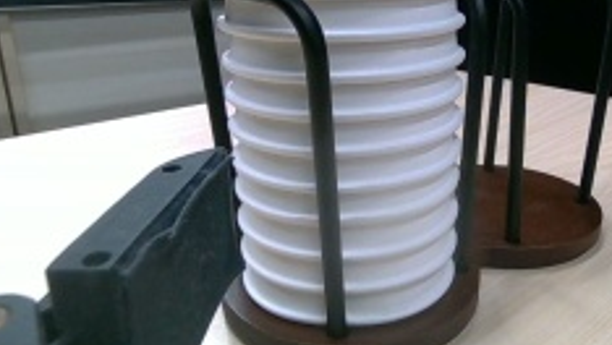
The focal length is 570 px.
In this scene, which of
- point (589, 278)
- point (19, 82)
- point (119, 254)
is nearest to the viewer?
point (119, 254)

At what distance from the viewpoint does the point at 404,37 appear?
0.552ft

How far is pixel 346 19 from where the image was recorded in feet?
0.545

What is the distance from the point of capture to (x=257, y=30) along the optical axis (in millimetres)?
175

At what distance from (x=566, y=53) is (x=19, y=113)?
4.160 feet

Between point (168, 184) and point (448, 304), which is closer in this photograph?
point (168, 184)

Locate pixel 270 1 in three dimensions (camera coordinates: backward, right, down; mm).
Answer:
(-154, -9, -46)

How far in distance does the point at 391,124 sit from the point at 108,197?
23.4 cm

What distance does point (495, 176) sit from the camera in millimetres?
325

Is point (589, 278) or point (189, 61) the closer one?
point (589, 278)

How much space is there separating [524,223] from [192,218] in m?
0.233

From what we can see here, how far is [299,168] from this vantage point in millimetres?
186

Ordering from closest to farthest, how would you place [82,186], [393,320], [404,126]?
1. [404,126]
2. [393,320]
3. [82,186]

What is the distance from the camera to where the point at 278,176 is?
19.1 centimetres

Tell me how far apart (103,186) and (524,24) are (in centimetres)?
27.4

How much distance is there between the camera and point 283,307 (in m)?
0.211

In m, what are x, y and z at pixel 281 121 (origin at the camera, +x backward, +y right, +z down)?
(-0.183, -0.007, -0.016)

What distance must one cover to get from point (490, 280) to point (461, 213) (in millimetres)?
43

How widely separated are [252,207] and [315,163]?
4.2 centimetres

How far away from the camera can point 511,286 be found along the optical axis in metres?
0.240

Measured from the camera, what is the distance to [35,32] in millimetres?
1415

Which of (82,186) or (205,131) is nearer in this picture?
(82,186)

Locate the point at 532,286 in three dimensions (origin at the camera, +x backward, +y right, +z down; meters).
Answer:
(-0.239, 0.099, 0.050)
